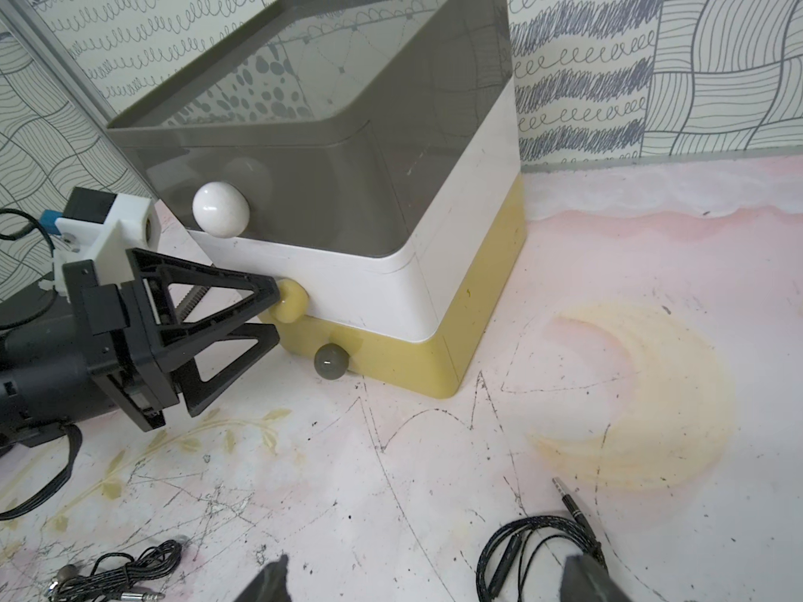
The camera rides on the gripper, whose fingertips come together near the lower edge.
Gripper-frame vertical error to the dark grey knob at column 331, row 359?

6.6 cm down

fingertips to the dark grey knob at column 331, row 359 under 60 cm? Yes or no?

yes

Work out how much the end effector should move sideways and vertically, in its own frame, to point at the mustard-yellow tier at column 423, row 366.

0.3 cm left, 5.5 cm down

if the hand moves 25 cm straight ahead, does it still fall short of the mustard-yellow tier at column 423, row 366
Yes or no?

no

